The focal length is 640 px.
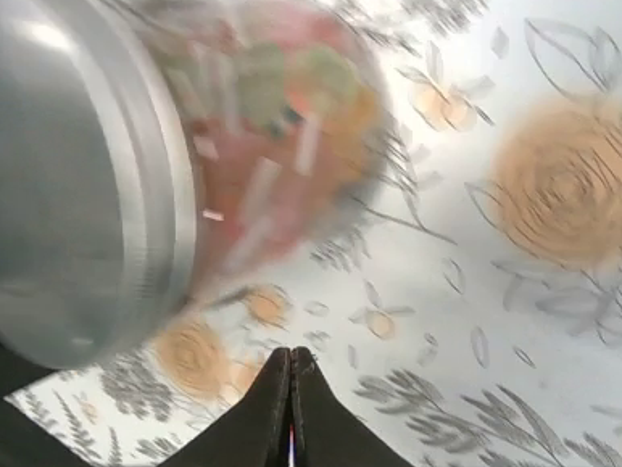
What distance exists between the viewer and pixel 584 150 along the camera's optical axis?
0.560 feet

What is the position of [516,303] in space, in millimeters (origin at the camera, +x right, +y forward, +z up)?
(62, 191, -21)

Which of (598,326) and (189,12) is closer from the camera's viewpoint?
(189,12)

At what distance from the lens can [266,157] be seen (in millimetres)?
140

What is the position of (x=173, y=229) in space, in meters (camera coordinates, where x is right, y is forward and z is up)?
(-0.026, 0.118, 0.001)

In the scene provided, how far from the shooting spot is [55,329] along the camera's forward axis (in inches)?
5.63

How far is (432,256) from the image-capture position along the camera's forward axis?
20.1cm

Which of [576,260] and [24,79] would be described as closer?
[24,79]

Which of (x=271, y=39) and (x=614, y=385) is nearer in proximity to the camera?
(x=271, y=39)

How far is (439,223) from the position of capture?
19.7 centimetres

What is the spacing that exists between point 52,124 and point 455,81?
0.366 ft

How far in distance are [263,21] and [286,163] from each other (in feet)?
0.125

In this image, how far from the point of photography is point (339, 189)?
0.173 metres

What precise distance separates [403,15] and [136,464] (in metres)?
0.253

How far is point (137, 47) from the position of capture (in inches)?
4.48

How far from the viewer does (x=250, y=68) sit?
0.465ft

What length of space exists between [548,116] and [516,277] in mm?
47

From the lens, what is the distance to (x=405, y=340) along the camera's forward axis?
8.45 inches

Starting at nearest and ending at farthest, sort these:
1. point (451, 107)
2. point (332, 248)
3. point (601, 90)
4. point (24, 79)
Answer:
point (24, 79), point (601, 90), point (451, 107), point (332, 248)

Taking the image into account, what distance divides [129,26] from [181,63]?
0.037 ft

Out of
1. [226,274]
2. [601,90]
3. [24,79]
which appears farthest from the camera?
[601,90]

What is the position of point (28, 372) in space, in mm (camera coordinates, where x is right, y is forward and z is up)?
(-77, 167, -38)

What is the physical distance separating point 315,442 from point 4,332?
103mm
